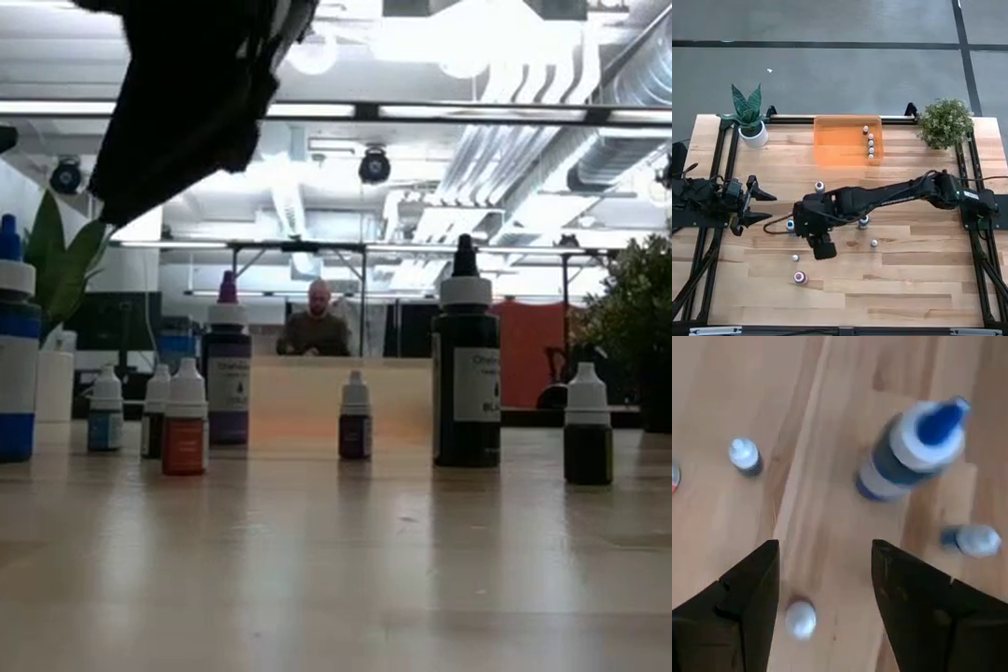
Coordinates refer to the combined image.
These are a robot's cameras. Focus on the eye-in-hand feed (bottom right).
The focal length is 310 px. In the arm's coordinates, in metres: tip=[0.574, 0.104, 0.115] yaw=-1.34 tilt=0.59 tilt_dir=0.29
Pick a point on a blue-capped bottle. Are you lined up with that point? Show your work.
Blue-capped bottle: pixel (909, 449)
Where the gripper would land: (820, 560)
Error right in the picture: about 0.035 m
Error up in the picture: about 0.044 m
Picture right, in the arm's axes = (cos(yaw), sin(yaw)) = (cos(-1.34), sin(-1.34)) = (0.229, -0.973)
Picture up, in the arm's axes = (-sin(yaw), cos(yaw)) = (0.973, 0.229)
Move = error right * picture right + error up * picture up = 0.035 * (0.229, -0.973) + 0.044 * (0.973, 0.229) = (0.051, -0.024) m
New position = tip + move = (0.574, 0.104) + (0.051, -0.024) = (0.625, 0.080) m
Distance to move = sqrt(0.051^2 + (-0.024)^2) = 0.056 m
Lined up (within 0.02 m)? 0.056 >= 0.02, so no
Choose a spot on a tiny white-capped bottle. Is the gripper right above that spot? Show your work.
Tiny white-capped bottle: pixel (800, 618)
Where the gripper would land: (820, 560)
Error right in the picture: about -0.013 m
Error up in the picture: about -0.033 m
Picture right, in the arm's axes = (cos(yaw), sin(yaw)) = (cos(-1.34), sin(-1.34)) = (0.229, -0.973)
Picture up, in the arm's axes = (-sin(yaw), cos(yaw)) = (0.973, 0.229)
Move = error right * picture right + error up * picture up = -0.013 * (0.229, -0.973) + (-0.033) * (0.973, 0.229) = (-0.035, 0.005) m
New position = tip + move = (0.574, 0.104) + (-0.035, 0.005) = (0.539, 0.109) m
Distance to move = sqrt((-0.035)^2 + 0.005^2) = 0.035 m
Lined up (within 0.02 m)? 0.035 >= 0.02, so no
